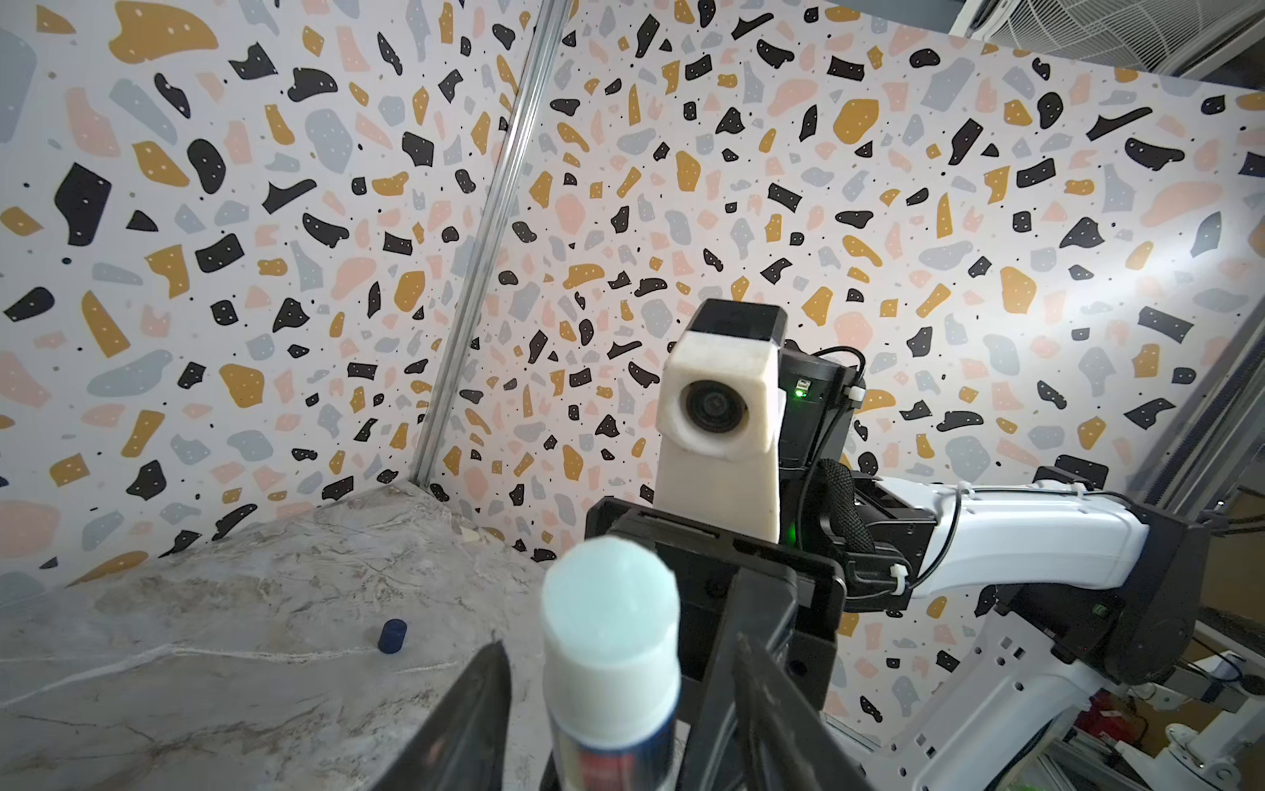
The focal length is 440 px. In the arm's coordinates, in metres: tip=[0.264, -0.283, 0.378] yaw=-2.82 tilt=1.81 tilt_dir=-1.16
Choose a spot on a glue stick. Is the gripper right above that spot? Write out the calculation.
Glue stick: at (608, 597)
Going straight down, the gripper lands: below the picture
Offset right in the picture ≈ -0.010 m
Offset up in the picture ≈ -0.015 m (measured in the arm's xy plane; from this camera angle, the point appears above the landing spot)
Picture right, in the arm's axes = (cos(yaw), sin(yaw)) = (cos(-2.82), sin(-2.82)) = (-0.949, -0.316)
Picture up, in the arm's axes = (-sin(yaw), cos(yaw)) = (0.316, -0.949)
Move = offset right · picture right + offset up · picture up = -0.010 · (-0.949, -0.316) + (-0.015) · (0.316, -0.949) = (0.005, 0.017) m
New position = tip + move = (0.264, -0.283) + (0.005, 0.017) = (0.269, -0.266) m
Distance to move = √(0.005² + 0.017²) = 0.018 m
Lined up (within 0.02 m)? 0.018 < 0.02, so yes
